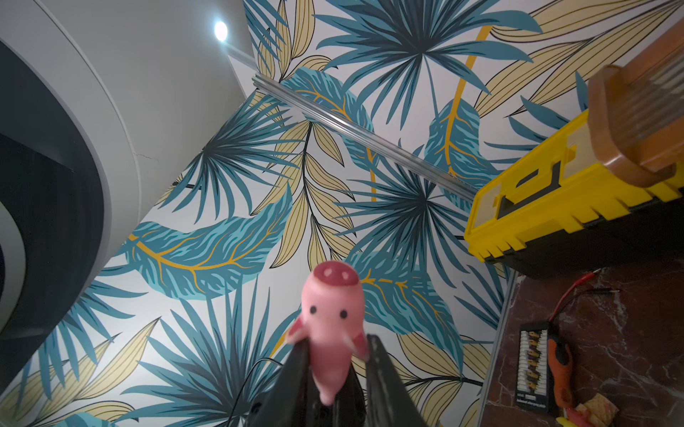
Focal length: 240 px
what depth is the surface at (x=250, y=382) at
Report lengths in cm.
Roughly 57.1 cm.
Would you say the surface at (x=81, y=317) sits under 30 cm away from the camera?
No.
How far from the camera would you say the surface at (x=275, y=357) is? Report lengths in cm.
59.1 cm or so.
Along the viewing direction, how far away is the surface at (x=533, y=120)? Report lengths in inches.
The camera is 19.7 in from the surface at (x=533, y=120).
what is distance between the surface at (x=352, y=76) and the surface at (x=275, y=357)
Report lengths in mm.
Estimated: 702 mm.
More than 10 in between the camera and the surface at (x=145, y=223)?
Yes.
